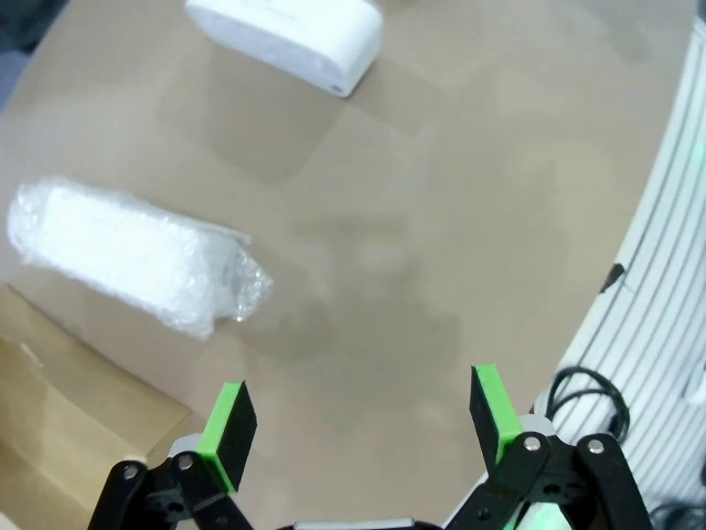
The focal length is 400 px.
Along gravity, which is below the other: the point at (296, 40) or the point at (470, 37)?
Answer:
The point at (470, 37) is lower.
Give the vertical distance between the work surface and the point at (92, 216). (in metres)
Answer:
It's 0.076 metres up.
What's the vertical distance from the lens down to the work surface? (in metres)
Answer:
The camera is at 0.289 metres.
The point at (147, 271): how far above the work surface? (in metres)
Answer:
It's 0.079 metres up.
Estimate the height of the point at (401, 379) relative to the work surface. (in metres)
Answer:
Its height is 0.000 metres.
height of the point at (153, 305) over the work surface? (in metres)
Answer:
It's 0.078 metres up.
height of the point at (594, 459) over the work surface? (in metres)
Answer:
It's 0.209 metres up.
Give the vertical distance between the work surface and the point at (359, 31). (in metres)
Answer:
Its height is 0.068 metres.
